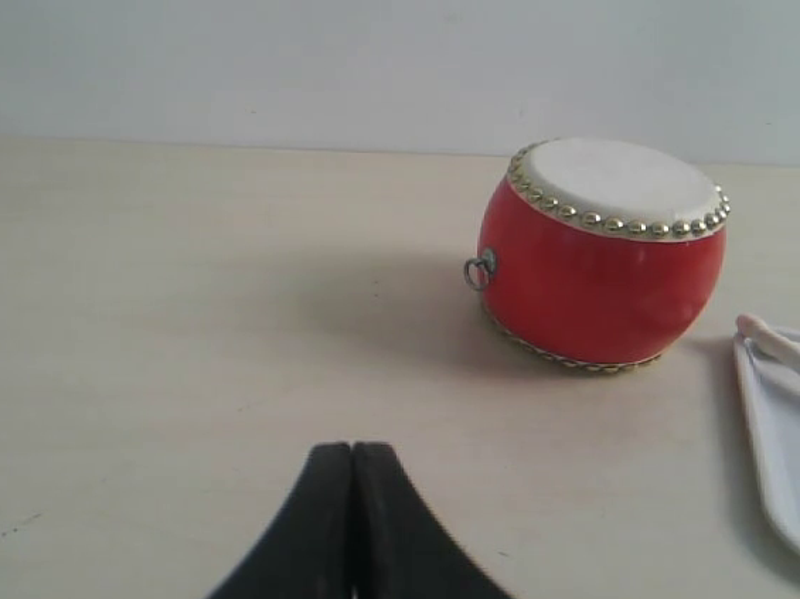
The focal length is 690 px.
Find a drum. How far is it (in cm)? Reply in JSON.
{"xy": [593, 268], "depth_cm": 37.1}
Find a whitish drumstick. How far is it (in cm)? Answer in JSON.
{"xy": [776, 346], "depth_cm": 42.3}
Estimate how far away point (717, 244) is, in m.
0.382
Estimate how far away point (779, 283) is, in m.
0.516
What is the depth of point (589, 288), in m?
0.376
